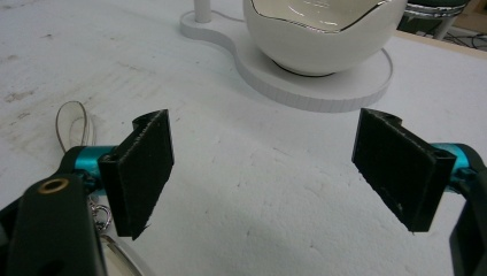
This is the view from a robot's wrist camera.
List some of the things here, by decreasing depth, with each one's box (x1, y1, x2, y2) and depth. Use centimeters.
white round stand: [180, 12, 393, 113], 23.0 cm
white ceramic bowl: [244, 0, 407, 76], 18.3 cm

